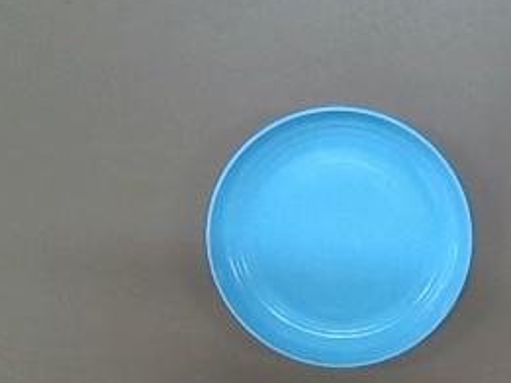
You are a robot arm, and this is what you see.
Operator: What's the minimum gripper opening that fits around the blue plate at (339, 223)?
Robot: approximately 196 mm
